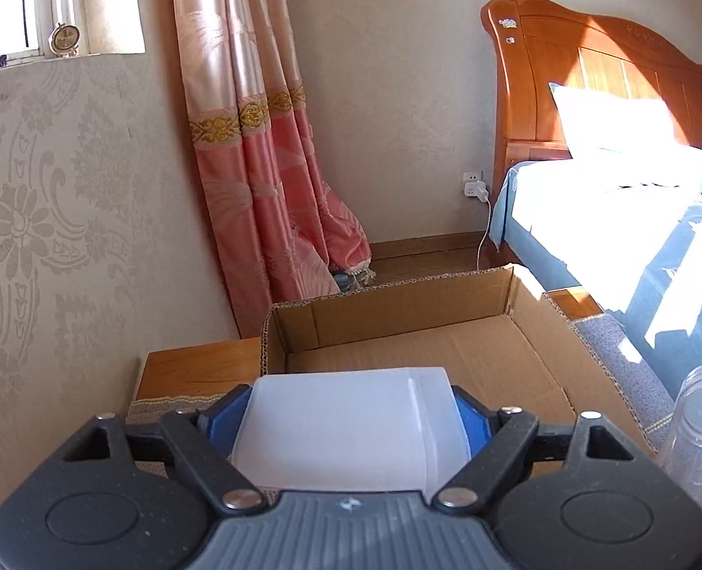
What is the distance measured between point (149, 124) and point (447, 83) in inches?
41.53

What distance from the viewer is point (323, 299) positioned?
0.33 meters

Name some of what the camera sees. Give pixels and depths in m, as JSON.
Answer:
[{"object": "charger", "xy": [475, 190], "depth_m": 1.369}, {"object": "pink curtain", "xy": [265, 170], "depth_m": 0.706}, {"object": "wallpapered wall", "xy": [58, 244], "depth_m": 0.258}, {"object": "wooden headboard", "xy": [601, 82], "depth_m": 1.009}, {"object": "open cardboard box", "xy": [403, 308], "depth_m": 0.349}, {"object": "white plastic bottle", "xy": [349, 431], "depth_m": 0.116}]

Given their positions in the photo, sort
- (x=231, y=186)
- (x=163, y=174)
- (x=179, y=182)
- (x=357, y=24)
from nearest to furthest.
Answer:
(x=163, y=174) < (x=179, y=182) < (x=231, y=186) < (x=357, y=24)

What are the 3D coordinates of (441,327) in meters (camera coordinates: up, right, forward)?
(-0.044, 0.094, 0.370)

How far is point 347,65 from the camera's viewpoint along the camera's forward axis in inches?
42.32

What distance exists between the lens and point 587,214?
820 millimetres

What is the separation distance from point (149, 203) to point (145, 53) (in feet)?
0.86

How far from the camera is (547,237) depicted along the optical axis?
0.98 metres

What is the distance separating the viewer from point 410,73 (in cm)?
111.7

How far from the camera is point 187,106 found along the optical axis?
23.40 inches

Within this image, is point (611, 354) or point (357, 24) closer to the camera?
point (611, 354)

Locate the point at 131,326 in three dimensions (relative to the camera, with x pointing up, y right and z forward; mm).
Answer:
(-48, -265, 386)

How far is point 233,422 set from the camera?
0.12 m

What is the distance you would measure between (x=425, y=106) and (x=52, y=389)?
1.32 m

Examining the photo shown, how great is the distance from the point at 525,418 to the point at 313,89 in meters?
1.24

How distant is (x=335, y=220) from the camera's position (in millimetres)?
1099

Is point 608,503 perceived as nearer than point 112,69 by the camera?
Yes
